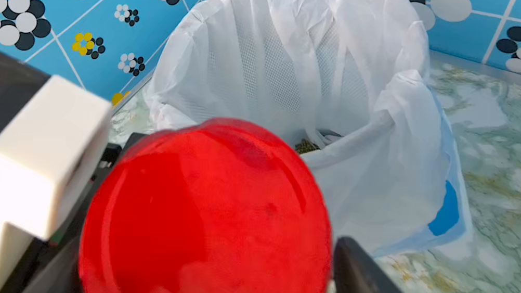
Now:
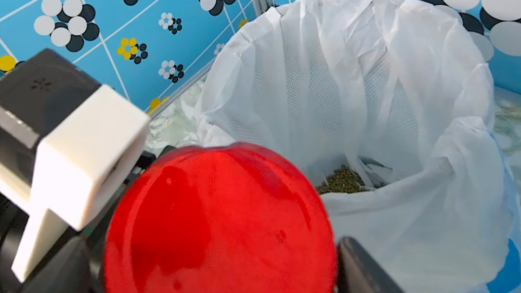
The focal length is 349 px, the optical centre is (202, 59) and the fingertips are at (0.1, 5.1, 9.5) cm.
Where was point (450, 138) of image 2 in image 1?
[390, 91]
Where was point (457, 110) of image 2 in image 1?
[397, 67]
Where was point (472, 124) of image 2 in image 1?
[409, 77]
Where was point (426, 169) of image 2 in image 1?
[369, 123]
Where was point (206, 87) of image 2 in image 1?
[158, 69]
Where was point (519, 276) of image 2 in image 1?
[457, 213]
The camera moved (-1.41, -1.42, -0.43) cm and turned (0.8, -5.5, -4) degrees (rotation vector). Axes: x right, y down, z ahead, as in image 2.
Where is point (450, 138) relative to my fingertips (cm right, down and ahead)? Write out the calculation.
Same point in image 1: (390, 91)
Lens distortion: small, but non-square pixels can throw off triangulation
Estimated depth ~ 23.1 cm
Right of the camera ~ 16.4 cm
Down from the camera ~ 4.9 cm
From the fingertips = (right, down, depth) - fingertips = (16.4, 4.9, 23.1) - (0.1, 5.1, 9.5) = (16.3, -0.2, 13.6) cm
Would closing now pinch that exact spot? no
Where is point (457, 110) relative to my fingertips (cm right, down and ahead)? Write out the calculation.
Same point in image 1: (397, 67)
Lens distortion: small, but non-square pixels can throw off triangulation
Estimated depth ~ 26.1 cm
Right of the camera ~ 19.0 cm
Down from the camera ~ 3.6 cm
From the fingertips = (right, down, depth) - fingertips = (19.0, 3.6, 26.1) - (0.1, 5.1, 9.5) = (18.9, -1.5, 16.6) cm
Would closing now pinch that exact spot? no
